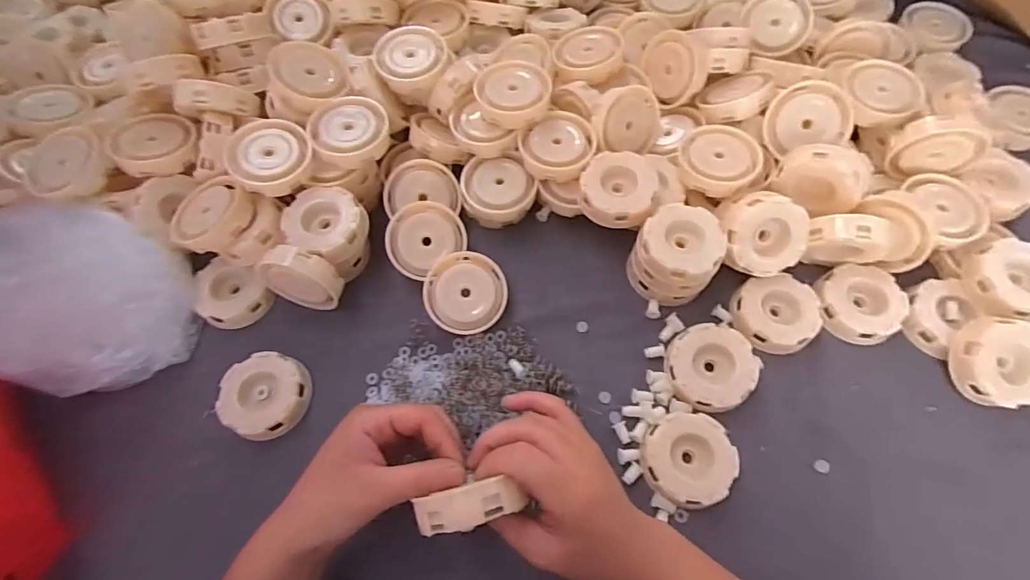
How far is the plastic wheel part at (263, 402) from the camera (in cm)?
39.7
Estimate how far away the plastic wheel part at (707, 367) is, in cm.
38.2
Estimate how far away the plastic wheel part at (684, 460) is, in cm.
35.5
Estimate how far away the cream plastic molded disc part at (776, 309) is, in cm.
40.0
